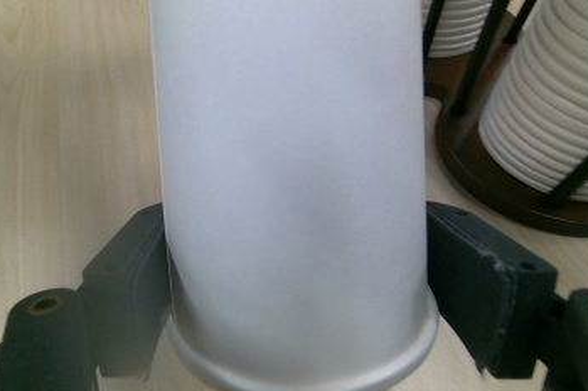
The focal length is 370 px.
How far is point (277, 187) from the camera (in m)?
0.063
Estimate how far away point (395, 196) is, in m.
0.068
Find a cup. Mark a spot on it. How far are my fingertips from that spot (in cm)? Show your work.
Where the fingertips would meet: pixel (294, 223), depth ~ 11.2 cm
Cup: pixel (292, 194), depth ~ 6.3 cm
Ahead = object depth - fingertip depth = 6.3 - 11.2 = -4.9 cm
Right of the fingertips ~ -0.4 cm
Down from the fingertips ~ -0.8 cm
Distance = sqrt(ahead**2 + right**2 + down**2) = sqrt((-4.9)**2 + (-0.4)**2 + (-0.8)**2) = 5.0 cm
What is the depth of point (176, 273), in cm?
7.7
